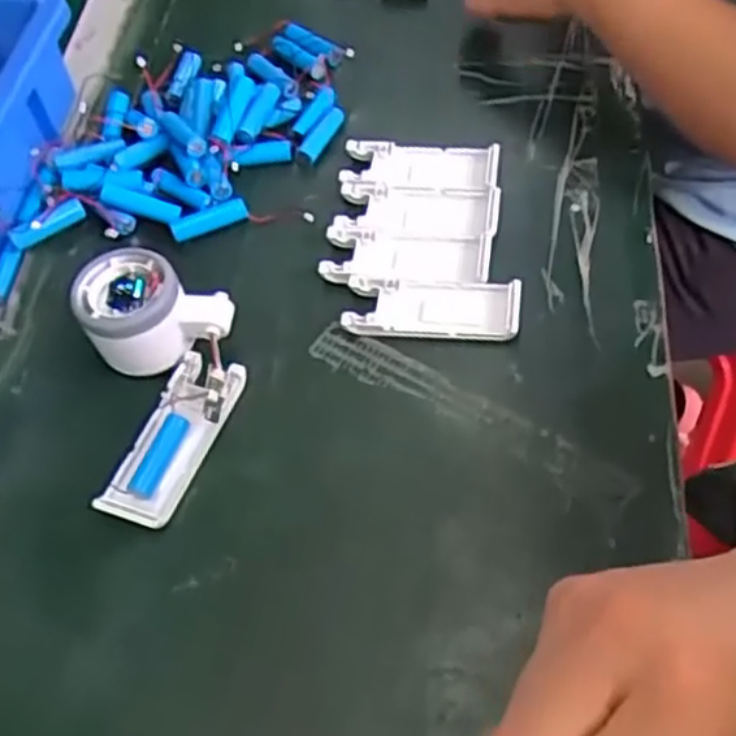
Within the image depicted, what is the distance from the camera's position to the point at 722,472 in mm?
329

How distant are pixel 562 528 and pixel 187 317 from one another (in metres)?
0.24

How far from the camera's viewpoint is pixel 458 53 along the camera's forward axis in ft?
2.18

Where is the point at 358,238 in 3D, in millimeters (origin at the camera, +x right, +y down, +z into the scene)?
(-5, -84, 557)

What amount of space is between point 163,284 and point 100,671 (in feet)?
0.69

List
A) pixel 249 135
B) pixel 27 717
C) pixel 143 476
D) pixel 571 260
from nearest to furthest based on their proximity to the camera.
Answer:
pixel 27 717 → pixel 143 476 → pixel 571 260 → pixel 249 135

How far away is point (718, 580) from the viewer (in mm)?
257

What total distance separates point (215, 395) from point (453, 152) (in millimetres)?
247

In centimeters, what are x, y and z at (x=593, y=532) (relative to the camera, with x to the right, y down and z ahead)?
(11.6, 8.5, 42.7)

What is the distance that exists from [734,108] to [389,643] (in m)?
0.37

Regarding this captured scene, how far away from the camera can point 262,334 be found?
1.754ft

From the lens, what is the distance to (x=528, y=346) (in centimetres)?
49.9

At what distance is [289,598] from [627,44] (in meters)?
0.41

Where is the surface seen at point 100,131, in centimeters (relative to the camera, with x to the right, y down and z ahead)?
(-19.0, -16.8, 63.4)

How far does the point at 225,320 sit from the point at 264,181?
0.14 meters

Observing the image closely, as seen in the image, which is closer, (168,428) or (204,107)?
(168,428)

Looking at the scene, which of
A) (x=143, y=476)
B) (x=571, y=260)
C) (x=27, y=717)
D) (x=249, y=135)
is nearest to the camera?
(x=27, y=717)

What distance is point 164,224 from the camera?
0.59m

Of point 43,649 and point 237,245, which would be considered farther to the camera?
point 237,245

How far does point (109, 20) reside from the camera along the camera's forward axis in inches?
29.56

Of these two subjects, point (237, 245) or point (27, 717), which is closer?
point (27, 717)

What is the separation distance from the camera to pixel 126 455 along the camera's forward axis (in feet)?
1.59

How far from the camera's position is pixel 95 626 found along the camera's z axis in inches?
17.21
